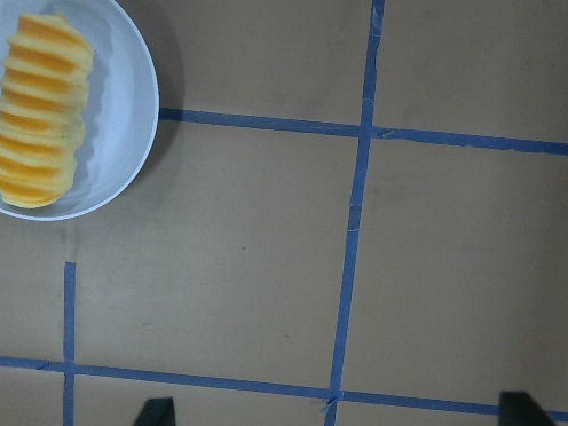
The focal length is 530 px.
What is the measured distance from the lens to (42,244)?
1.565ft

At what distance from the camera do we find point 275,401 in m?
0.492

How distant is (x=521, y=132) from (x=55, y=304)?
0.435 metres

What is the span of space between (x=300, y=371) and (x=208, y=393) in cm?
8.8

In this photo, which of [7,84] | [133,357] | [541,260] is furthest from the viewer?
[133,357]

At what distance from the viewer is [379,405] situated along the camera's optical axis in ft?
1.597

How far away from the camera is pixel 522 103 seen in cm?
43.0

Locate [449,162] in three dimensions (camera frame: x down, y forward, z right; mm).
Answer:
(-43, 442, 139)

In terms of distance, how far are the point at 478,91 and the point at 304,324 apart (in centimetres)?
25.0

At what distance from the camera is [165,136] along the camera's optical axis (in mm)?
453

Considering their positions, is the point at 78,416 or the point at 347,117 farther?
the point at 78,416

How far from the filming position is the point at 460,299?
464 mm

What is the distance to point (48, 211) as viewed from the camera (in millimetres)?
451

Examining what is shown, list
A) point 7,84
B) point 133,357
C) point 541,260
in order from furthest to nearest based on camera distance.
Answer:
point 133,357 → point 541,260 → point 7,84

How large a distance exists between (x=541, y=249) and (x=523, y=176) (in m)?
0.066

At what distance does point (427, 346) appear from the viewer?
47.3 cm

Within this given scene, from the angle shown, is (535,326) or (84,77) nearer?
(84,77)

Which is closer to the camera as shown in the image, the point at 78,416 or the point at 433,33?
the point at 433,33

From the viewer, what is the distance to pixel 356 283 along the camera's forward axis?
0.467m

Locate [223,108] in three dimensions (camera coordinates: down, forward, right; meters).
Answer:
(-0.088, 0.446, -0.050)

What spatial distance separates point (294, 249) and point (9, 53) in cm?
27.4

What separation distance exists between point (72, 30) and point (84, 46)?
14 millimetres

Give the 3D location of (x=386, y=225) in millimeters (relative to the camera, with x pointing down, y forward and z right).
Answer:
(10, 455, 89)
